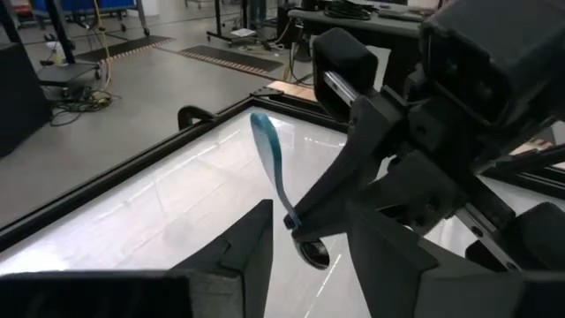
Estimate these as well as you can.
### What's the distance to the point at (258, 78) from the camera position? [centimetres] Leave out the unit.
339.6

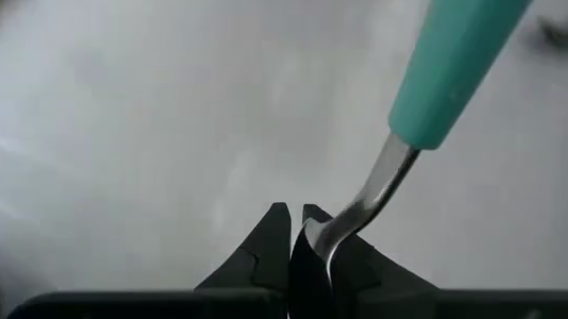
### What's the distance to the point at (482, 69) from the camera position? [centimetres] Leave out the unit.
5.2

